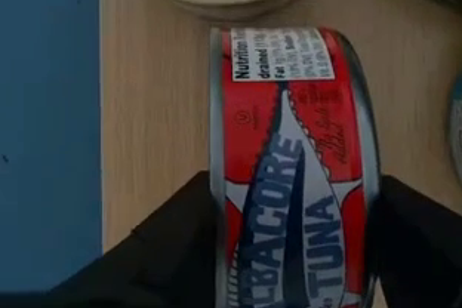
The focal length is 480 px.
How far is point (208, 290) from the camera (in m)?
0.083
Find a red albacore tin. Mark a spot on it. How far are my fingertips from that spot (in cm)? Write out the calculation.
Where the fingertips would meet: at (302, 201), depth ≈ 11.0 cm
Red albacore tin: at (295, 166), depth ≈ 9.3 cm
Ahead = object depth - fingertip depth = 9.3 - 11.0 = -1.7 cm
Right of the fingertips ≈ -0.3 cm
Down from the fingertips ≈ -1.0 cm
Distance = √(ahead² + right² + down²) = √((-1.7)² + (-0.3)² + (-1.0)²) = 2.0 cm
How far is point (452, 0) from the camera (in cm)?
16.4
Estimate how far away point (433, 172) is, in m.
0.177
